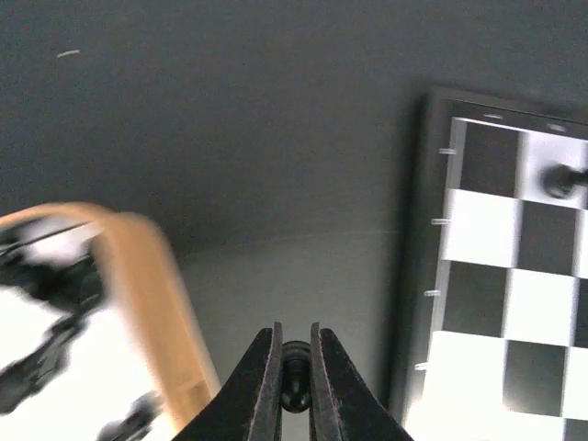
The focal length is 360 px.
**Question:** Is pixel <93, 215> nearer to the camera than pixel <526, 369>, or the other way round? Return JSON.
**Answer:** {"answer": "pixel <93, 215>"}

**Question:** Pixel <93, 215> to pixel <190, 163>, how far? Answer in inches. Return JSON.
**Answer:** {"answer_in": 2.3}

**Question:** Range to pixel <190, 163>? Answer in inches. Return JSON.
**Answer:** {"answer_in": 6.5}

